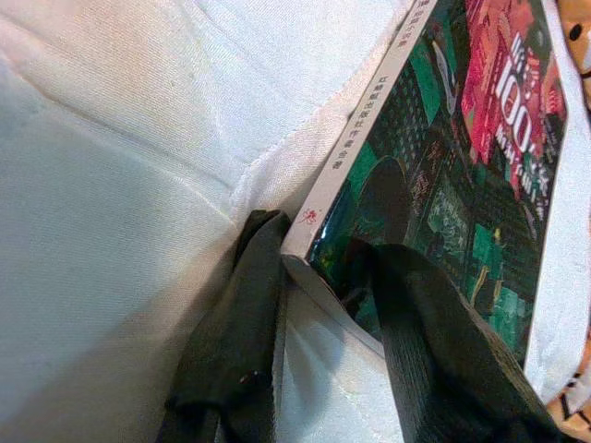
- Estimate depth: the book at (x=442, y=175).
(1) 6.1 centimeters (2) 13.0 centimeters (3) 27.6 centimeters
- (2) 13.0 centimeters
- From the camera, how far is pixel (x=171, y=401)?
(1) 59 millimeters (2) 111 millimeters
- (1) 59 millimeters
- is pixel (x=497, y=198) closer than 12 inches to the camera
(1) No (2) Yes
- (2) Yes
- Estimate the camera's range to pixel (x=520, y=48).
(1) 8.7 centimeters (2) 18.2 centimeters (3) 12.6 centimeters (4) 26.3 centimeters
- (2) 18.2 centimeters
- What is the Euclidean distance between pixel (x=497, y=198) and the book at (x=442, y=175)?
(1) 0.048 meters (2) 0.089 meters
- (1) 0.048 meters
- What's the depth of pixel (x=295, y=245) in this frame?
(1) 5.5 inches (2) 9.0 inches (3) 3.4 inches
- (3) 3.4 inches
